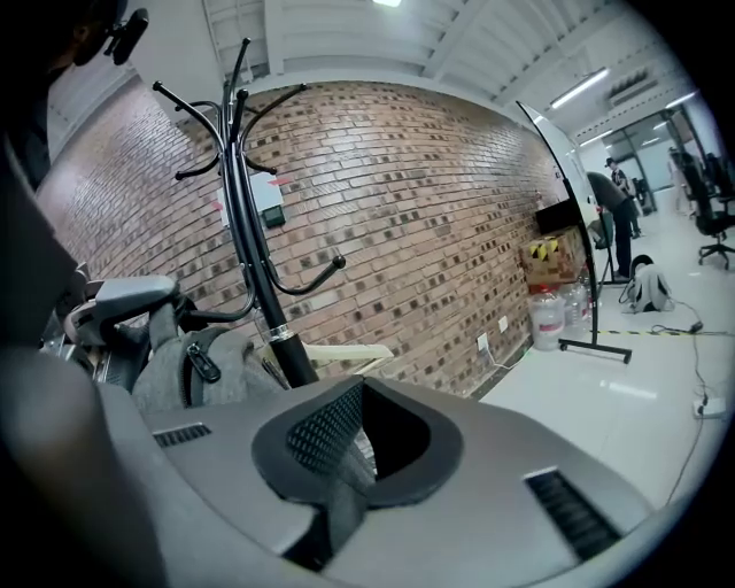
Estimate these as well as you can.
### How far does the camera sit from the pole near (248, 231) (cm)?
23.3 centimetres

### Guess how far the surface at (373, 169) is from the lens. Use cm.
75.1 centimetres

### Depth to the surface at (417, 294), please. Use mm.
786 millimetres

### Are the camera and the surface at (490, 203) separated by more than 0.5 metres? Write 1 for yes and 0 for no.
1

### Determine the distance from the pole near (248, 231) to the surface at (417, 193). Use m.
0.835 metres

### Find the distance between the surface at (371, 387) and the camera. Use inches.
3.5 inches

